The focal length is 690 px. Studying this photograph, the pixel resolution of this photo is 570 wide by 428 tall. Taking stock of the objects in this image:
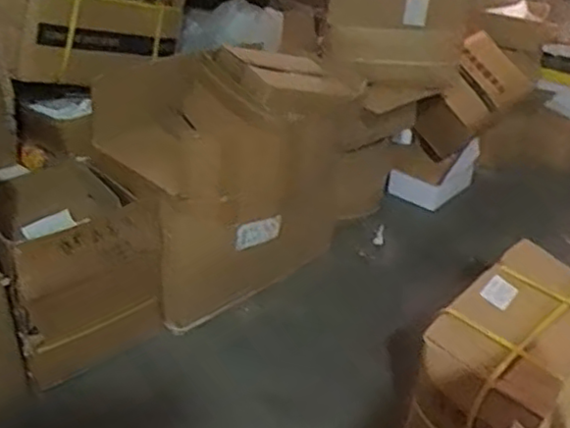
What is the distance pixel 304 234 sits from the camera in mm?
1789

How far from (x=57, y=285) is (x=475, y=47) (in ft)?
5.47

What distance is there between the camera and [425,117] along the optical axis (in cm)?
238.5

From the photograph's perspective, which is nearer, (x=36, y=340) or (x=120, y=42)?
(x=36, y=340)

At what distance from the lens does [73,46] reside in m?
1.65

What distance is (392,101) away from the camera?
186.4cm

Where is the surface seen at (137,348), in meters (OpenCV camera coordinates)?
(-0.365, 0.335, 1.724)

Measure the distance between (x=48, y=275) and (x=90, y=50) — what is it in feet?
1.93

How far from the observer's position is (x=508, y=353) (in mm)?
1290

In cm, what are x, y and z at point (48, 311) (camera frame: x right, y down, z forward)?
(-52.3, 21.6, 154.7)

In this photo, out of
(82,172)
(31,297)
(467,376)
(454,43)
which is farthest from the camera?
(454,43)

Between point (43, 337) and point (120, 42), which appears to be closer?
point (43, 337)

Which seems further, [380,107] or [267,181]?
[380,107]

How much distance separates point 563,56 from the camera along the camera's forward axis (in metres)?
2.53

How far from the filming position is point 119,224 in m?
1.65

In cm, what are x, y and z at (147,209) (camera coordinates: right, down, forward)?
(-32.5, -1.0, 164.2)

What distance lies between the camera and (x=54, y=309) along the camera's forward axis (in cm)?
155.2

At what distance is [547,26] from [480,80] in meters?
0.43

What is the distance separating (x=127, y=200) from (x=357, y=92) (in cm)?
65.9

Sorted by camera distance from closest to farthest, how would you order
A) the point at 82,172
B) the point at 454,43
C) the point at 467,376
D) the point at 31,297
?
the point at 467,376 < the point at 31,297 < the point at 82,172 < the point at 454,43

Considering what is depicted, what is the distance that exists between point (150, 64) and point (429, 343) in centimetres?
100.9

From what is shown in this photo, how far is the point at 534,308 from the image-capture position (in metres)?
1.42

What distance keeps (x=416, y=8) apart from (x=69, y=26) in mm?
880
